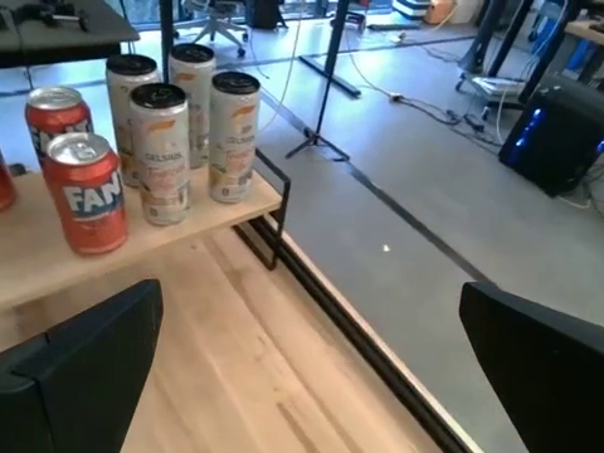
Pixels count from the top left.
- Align with the red can @ x=81, y=164: left or right?
- Left
- Would a 39 cm advance of the TCP along its approach vector fall short of the red can @ x=81, y=164?
- No
